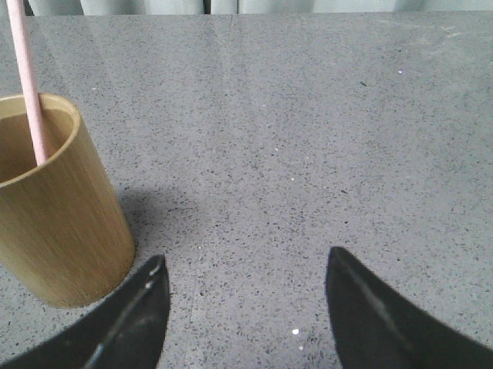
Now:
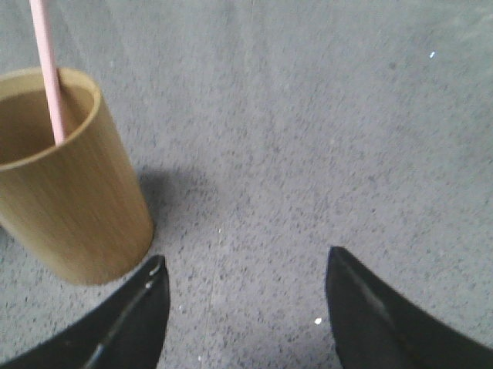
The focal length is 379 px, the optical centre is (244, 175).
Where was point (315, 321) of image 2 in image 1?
[293, 332]
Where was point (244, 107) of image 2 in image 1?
[223, 127]
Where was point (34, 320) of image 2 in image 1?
[17, 344]
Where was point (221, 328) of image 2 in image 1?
[201, 343]
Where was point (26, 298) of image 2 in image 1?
[9, 322]
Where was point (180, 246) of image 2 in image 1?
hidden
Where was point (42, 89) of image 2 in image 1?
[24, 114]
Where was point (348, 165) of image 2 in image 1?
[322, 179]
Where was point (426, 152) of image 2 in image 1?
[395, 165]
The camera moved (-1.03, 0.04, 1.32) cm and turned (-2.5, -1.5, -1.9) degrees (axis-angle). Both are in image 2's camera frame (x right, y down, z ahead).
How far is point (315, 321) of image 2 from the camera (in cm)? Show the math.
Same point in image 1: (293, 332)
Lens distortion: small
Corrected for the turn = (293, 332) rotated by (2.5, 1.5, 1.9) degrees = (297, 315)
Disparity in x = 297 - 315 = -18 px
Pixels from centre = 297 - 244 = 53 px
Depth = (focal length * move right - pixels from centre * move ahead) / disparity = (379 * (-1.03) - 53 * 1.32) / (-18) = (-390.37 - 69.96) / (-18) = -460.33 / (-18) = 25.6 cm
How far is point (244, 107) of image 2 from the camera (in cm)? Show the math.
Same point in image 1: (223, 127)
Lens distortion: small
Corrected for the turn = (223, 127) rotated by (2.5, 1.5, 1.9) degrees = (235, 110)
Disparity in x = 235 - 244 = -9 px, too small to triangulate
Depth ≈ 38.7 cm
